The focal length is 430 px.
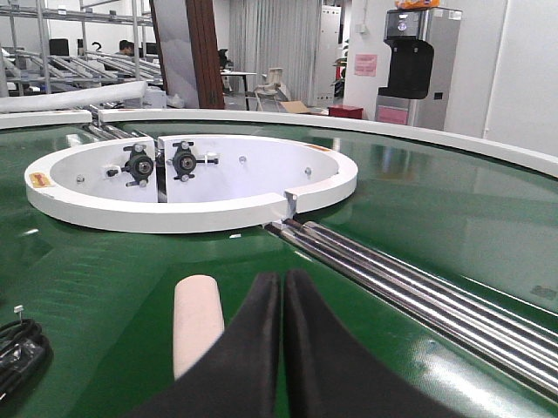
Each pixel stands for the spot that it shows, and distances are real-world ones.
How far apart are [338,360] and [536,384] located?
1.249 feet

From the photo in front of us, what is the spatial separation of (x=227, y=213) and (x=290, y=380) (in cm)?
53.2

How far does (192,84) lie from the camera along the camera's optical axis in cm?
218.9

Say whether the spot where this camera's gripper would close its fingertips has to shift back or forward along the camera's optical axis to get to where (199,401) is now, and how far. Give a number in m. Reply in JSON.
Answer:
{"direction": "back", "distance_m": 0.059}

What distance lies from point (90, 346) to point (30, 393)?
0.062 meters

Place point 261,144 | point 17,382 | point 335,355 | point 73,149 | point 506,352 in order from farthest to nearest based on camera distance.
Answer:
point 261,144
point 73,149
point 506,352
point 17,382
point 335,355

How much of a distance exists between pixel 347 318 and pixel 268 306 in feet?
1.229

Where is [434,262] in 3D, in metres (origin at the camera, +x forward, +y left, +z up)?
(0.583, -0.210, -0.093)

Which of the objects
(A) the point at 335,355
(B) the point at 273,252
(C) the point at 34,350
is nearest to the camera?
(A) the point at 335,355

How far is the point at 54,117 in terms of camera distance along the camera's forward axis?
4.702ft

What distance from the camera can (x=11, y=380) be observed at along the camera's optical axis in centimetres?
32.8

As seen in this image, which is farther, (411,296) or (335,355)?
(411,296)

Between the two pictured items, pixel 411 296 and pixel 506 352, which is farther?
pixel 411 296

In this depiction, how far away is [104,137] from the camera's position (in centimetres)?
128.6

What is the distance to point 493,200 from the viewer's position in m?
0.860

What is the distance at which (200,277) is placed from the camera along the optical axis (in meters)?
0.398

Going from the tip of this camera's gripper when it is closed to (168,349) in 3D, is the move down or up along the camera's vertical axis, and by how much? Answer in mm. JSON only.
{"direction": "down", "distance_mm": 110}

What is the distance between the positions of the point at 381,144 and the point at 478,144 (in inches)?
11.07

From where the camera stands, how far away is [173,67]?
229.9 cm

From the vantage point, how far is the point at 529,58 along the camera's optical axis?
329.2 cm

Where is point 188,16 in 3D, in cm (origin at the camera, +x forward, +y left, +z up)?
(197.7, 41.1, 81.5)

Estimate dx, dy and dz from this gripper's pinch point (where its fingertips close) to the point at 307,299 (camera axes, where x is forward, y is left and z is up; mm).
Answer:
(-20, -7, 5)

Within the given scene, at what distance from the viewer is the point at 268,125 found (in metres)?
1.681

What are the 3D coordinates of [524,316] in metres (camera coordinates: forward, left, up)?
(0.464, -0.262, -0.131)

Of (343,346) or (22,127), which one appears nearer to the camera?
(343,346)

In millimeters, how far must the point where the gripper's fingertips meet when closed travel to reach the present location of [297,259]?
455

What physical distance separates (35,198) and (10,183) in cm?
19.4
